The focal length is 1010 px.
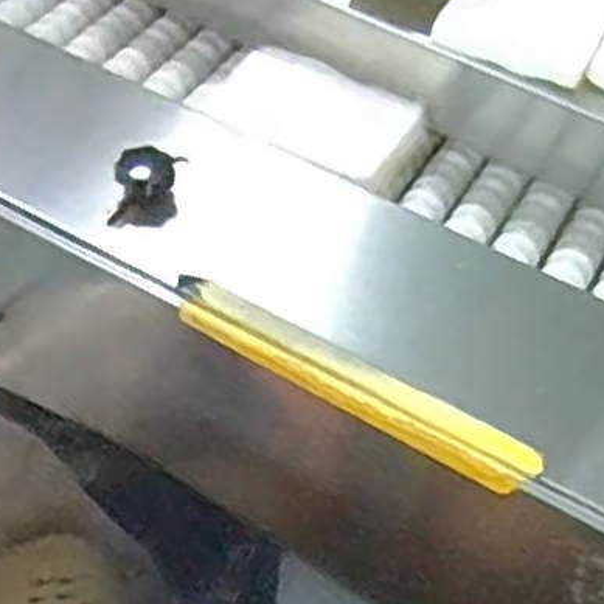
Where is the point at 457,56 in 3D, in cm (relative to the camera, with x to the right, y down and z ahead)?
(7.6, -12.1, 50.1)

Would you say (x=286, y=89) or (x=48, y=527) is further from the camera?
(x=48, y=527)

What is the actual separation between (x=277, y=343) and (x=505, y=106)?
10.31 inches

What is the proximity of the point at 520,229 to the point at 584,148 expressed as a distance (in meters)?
0.07

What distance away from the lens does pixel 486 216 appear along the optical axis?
52.4 cm

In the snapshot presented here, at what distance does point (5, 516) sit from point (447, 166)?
0.40 m

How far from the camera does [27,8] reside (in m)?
0.60

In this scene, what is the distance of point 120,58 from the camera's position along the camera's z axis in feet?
1.87

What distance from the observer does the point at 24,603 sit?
0.69 m

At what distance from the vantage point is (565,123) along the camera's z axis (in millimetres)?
567

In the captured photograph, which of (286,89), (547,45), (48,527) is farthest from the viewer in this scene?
(48,527)

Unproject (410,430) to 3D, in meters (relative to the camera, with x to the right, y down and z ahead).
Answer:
(0.039, 0.046, 0.358)

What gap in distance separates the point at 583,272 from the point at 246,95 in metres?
0.20

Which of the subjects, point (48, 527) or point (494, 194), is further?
point (48, 527)

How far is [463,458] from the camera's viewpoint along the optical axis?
35.5 centimetres

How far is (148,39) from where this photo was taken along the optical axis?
58.8 centimetres

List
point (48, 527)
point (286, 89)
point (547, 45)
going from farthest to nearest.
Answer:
point (48, 527)
point (286, 89)
point (547, 45)

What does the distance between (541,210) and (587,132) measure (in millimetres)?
65

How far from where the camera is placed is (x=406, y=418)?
359 millimetres

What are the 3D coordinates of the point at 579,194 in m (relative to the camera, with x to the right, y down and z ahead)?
(0.149, -0.057, 0.542)

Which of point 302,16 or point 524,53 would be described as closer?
point 524,53

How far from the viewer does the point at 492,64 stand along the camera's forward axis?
0.50 m

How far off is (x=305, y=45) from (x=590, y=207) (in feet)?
0.60
